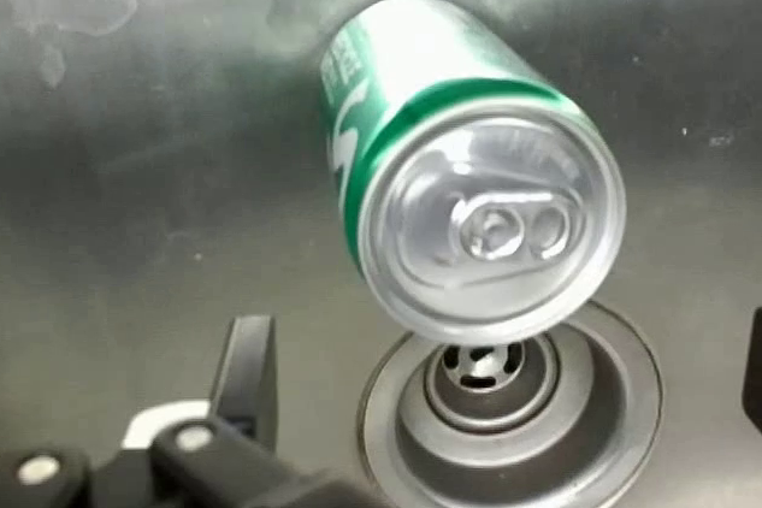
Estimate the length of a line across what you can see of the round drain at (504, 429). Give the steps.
Physical size ≈ 11.1 cm
Opposite edges: (361, 454), (660, 403)
Size in the image = √((660 - 361)² + (454 - 403)²) = 303 px
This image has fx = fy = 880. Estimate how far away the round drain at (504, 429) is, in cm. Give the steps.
Distance from the camera = focal length · physical size / size in the image = 880 · 11.1 / 303 = 32.2 cm
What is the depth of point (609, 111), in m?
0.268
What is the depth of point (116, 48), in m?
0.248
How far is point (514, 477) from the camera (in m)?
0.332
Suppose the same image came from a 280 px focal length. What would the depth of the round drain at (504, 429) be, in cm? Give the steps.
Distance from the camera = focal length · physical size / size in the image = 280 · 11.1 / 303 = 10.3 cm
